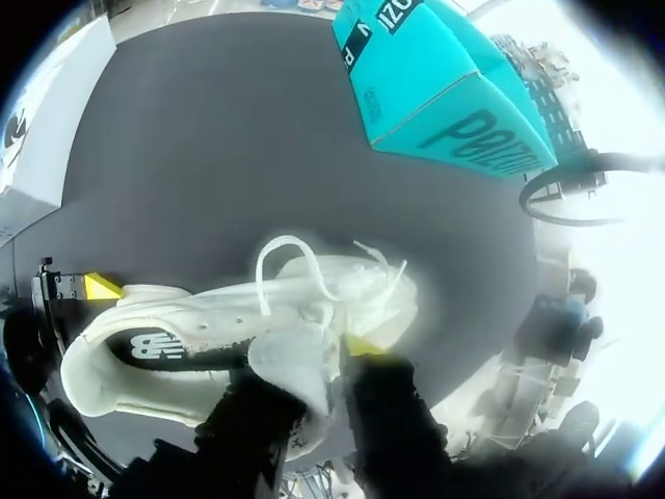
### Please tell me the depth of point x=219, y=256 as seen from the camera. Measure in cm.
17.6 centimetres

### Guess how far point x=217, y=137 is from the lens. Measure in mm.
174 millimetres

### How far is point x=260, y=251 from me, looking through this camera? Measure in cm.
18.8 centimetres

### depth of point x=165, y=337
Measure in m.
0.117 metres

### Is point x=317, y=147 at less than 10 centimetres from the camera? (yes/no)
no

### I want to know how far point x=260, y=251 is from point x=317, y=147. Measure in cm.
12.0 centimetres

